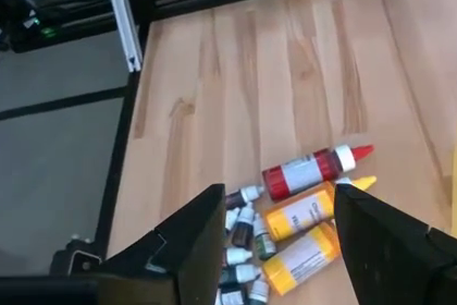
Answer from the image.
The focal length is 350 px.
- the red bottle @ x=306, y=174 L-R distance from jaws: 0.043 metres to the right
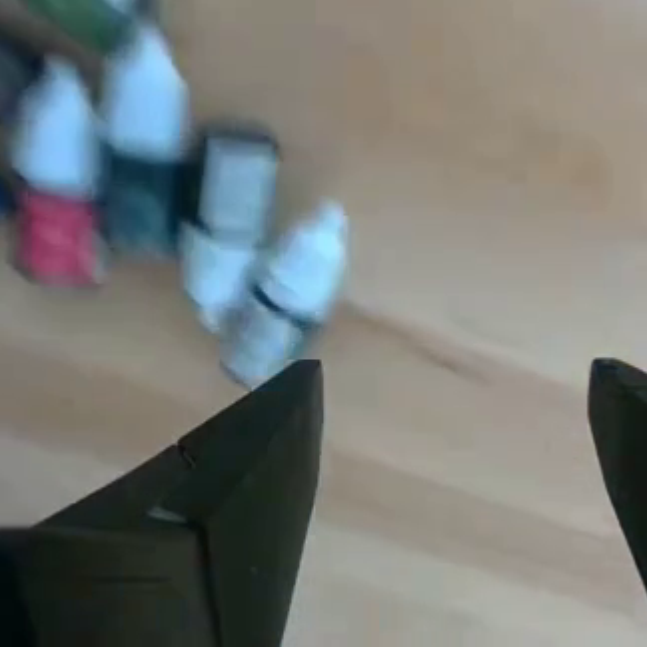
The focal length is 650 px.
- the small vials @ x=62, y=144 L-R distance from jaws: 0.086 metres to the left
